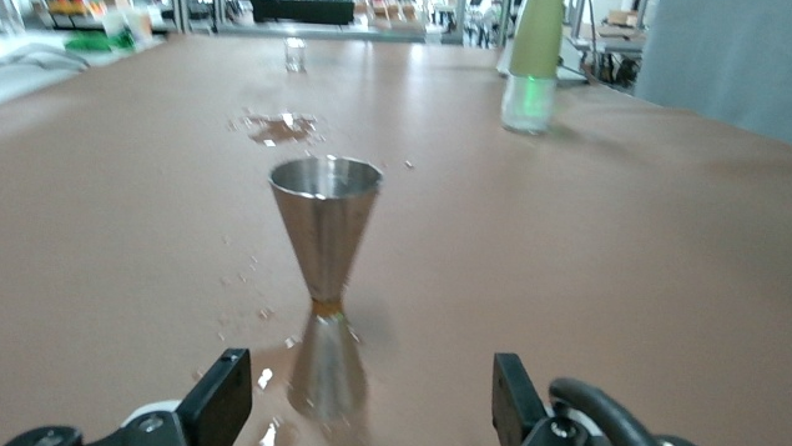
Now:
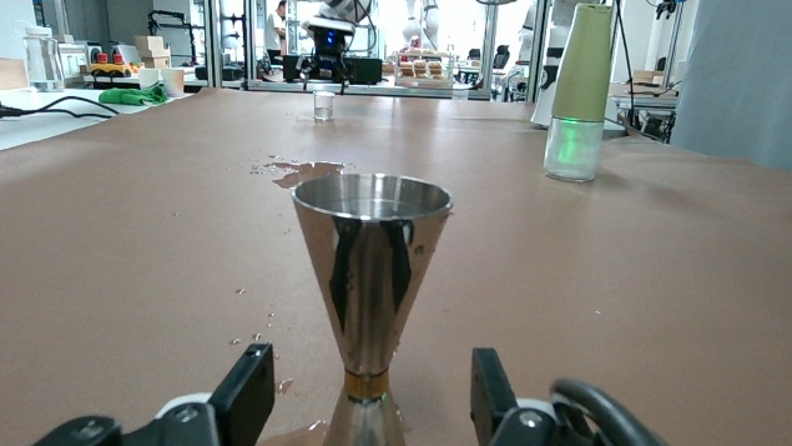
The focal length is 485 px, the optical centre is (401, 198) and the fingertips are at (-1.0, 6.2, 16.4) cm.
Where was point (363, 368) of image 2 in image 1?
[324, 298]
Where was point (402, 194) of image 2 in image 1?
[350, 172]
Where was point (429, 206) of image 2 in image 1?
[368, 181]
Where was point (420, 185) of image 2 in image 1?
[362, 165]
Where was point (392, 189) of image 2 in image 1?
[342, 168]
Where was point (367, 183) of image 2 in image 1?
[323, 163]
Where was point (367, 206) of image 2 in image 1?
[324, 181]
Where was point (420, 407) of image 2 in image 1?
[372, 327]
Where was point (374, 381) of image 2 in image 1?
[333, 306]
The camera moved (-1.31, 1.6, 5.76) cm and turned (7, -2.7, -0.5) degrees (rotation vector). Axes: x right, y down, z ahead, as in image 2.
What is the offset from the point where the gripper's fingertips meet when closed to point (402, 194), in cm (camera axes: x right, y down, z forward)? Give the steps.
Match in image 1: (350, 172)
Lens distortion: small
With the camera's turn undone = (350, 172) rotated by (-7, 2.7, 0.5) degrees = (373, 231)
Parallax in y = 231 - 194 = 37 px
Pixels from centre = 231 - 198 = 33 px
Depth = (focal length × move down - pixels from centre × move ahead) / parallax = (485 × 1.6 - 33 × 5.76) / 37 = (776 - 190.08) / 37 = 585.92 / 37 = 15.8 cm
Right of the camera = (x - centre x) × depth / focal length = (402 - 401) × 15.8 / 485 = 0.0 cm
Down from the camera = (y - centre y) × depth / focal length = (194 - 198) × 15.8 / 485 = -0.1 cm
Offset = (right, down, depth) - fingertips = (0.0, -0.1, 15.8) - (-1.0, 6.2, 16.4) = (1.0, -6.3, -0.6) cm
Between the fingers? no
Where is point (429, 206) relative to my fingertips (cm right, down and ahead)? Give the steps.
Match in image 1: (368, 181)
Lens distortion: small
With the camera's turn undone = (368, 181) rotated by (-7, 2.7, 0.5) degrees = (391, 240)
Parallax in x = 391 - 429 = -38 px
Pixels from centre = 391 - 401 = -10 px
Depth = (focal length × move right - pixels from centre × move ahead) / parallax = (485 × (-1.31) - (-10) × 5.76) / (-38) = (-635.35 - (-57.6)) / (-38) = -577.75 / (-38) = 15.2 cm
Right of the camera = (x - centre x) × depth / focal length = (429 - 401) × 15.2 / 485 = 0.9 cm
Down from the camera = (y - centre y) × depth / focal length = (206 - 198) × 15.2 / 485 = 0.3 cm
Offset = (right, down, depth) - fingertips = (0.9, 0.3, 15.2) - (-1.0, 6.2, 16.4) = (1.9, -5.9, -1.2) cm
Between the fingers? no
